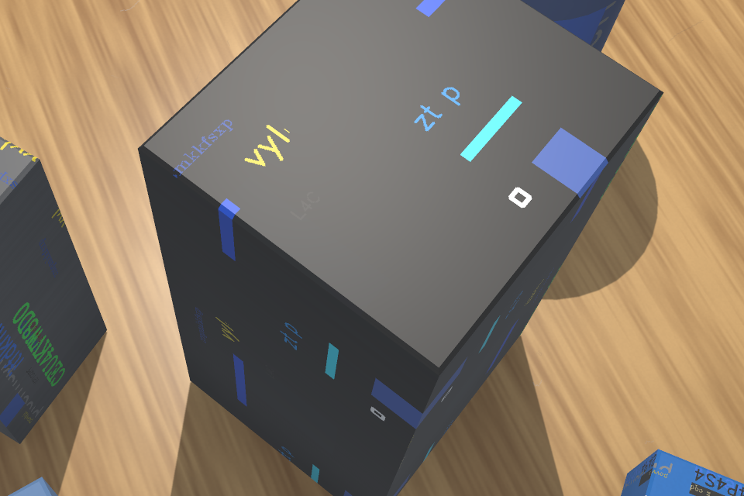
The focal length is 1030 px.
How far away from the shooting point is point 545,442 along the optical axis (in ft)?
0.95

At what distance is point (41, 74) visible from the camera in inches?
12.98

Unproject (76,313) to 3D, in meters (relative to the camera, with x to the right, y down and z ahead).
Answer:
(-0.077, 0.017, 0.266)

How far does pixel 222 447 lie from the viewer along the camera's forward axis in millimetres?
282

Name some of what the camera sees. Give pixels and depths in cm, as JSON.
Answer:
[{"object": "box", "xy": [380, 216], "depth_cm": 17.5}]

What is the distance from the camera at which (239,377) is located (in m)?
0.25

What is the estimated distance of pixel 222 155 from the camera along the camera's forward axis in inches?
6.99

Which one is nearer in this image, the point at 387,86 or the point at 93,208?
the point at 387,86

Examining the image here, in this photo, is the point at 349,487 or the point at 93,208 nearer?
the point at 349,487

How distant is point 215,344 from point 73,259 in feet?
0.13

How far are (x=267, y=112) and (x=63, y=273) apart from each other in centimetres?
9.0

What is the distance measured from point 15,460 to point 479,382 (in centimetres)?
12.6

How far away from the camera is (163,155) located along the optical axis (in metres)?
0.18

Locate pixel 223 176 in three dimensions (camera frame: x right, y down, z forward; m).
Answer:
(-0.025, -0.012, 0.176)

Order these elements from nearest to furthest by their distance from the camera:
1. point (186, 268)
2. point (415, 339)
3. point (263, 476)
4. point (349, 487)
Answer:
1. point (415, 339)
2. point (186, 268)
3. point (349, 487)
4. point (263, 476)

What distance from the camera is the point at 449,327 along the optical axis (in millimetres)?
167

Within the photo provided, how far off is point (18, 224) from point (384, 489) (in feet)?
0.33

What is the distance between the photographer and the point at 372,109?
0.604 ft
